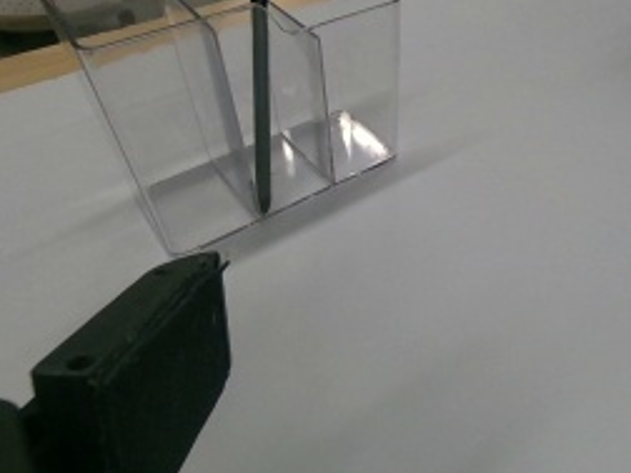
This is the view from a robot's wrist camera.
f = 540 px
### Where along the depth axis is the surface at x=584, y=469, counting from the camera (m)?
0.166

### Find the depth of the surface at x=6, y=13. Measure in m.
1.642

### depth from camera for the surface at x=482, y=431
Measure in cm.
18.0

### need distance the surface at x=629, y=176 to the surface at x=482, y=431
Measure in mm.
166

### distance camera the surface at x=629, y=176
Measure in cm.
26.2

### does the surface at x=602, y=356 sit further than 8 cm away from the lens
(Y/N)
Y

